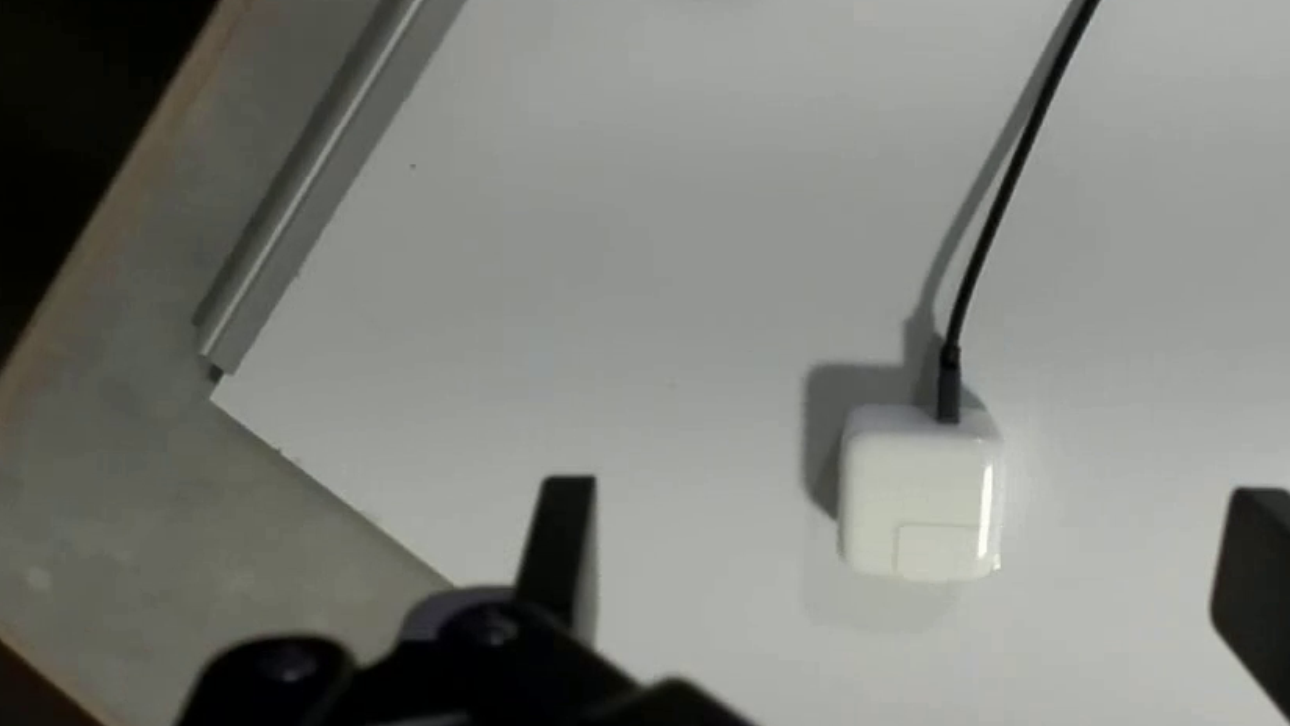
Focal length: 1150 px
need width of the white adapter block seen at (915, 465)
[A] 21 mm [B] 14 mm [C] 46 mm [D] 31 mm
C
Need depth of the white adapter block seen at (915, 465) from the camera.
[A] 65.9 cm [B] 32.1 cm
B
